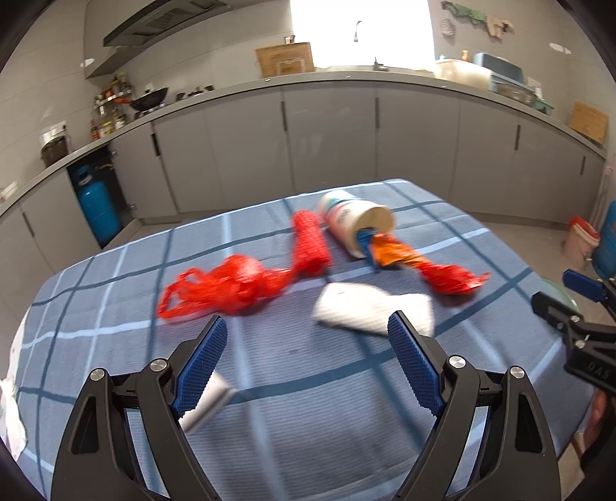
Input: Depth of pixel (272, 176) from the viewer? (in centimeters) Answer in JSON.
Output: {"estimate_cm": 119.3}
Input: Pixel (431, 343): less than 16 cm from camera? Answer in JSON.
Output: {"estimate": true}
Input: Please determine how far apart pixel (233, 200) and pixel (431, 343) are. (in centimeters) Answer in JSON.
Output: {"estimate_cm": 136.0}
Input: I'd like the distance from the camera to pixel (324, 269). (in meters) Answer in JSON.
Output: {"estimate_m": 0.270}
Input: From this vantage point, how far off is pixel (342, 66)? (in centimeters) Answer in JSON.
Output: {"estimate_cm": 116.8}
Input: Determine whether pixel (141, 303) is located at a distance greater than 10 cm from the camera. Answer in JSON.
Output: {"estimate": true}
